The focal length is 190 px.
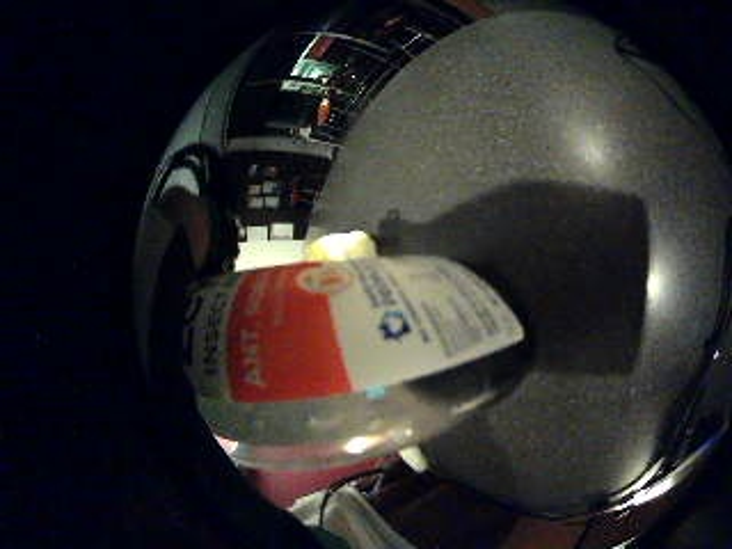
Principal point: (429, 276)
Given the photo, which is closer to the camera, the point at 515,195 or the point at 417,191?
the point at 515,195

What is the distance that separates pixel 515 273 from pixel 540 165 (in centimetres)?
7.1

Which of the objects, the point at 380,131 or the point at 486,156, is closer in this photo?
the point at 486,156

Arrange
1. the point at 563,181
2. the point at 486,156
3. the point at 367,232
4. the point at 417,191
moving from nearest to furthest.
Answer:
1. the point at 563,181
2. the point at 486,156
3. the point at 417,191
4. the point at 367,232

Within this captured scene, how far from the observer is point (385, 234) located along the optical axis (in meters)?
0.196

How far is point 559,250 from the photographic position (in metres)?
0.088

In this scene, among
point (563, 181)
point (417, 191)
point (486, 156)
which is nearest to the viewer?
point (563, 181)

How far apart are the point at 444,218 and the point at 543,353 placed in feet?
0.392

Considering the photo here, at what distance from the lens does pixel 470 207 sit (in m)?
0.127

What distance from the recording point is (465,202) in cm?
12.9

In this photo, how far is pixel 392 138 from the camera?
18.0 centimetres

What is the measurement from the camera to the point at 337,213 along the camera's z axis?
0.953 feet

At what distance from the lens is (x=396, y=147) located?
17.5 centimetres

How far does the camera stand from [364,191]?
22.2 cm

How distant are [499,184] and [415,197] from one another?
0.264 ft

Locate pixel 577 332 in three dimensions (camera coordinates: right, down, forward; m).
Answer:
(0.084, 0.032, 0.081)

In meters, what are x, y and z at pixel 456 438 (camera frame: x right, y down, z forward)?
(0.030, 0.175, 0.152)

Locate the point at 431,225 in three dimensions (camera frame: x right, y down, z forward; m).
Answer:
(0.002, -0.043, 0.153)

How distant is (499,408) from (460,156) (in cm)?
20.3

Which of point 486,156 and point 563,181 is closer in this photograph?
point 563,181

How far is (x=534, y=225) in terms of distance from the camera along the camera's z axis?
0.320 feet

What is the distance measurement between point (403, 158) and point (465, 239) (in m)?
0.115

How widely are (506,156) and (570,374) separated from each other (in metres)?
0.147
